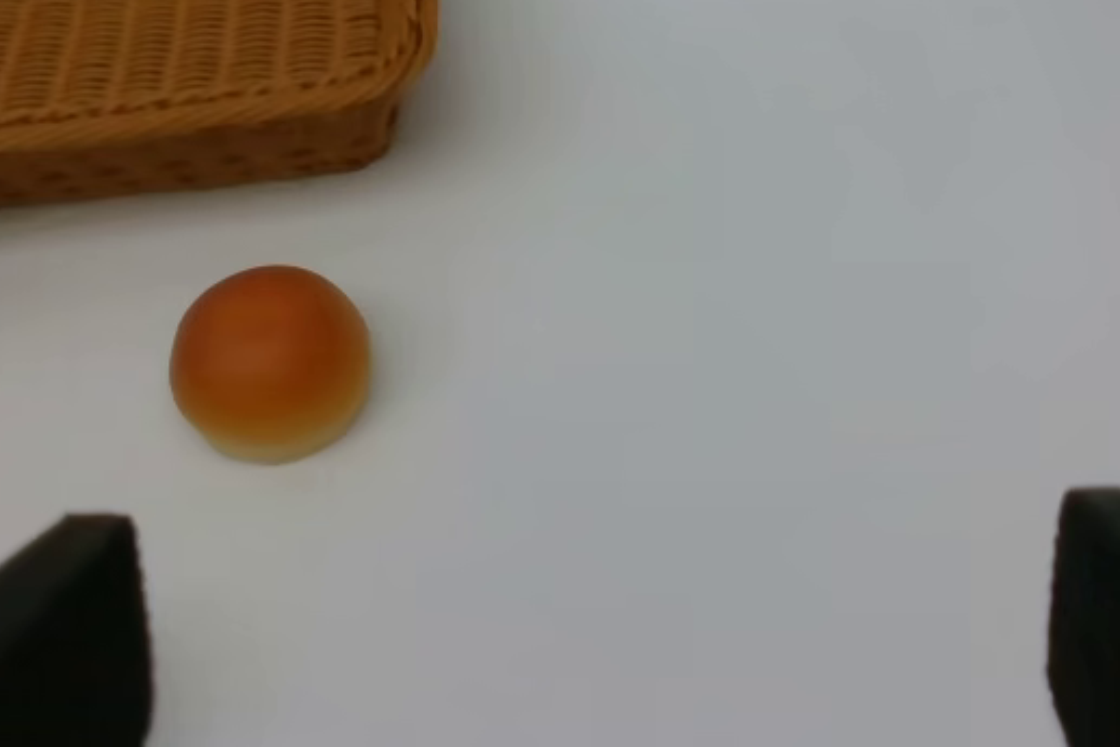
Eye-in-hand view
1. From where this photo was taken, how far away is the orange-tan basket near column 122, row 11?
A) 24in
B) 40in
A) 24in
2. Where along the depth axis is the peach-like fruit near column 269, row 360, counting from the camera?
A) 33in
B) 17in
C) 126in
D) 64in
B) 17in
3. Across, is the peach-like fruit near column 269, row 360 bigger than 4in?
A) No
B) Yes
A) No
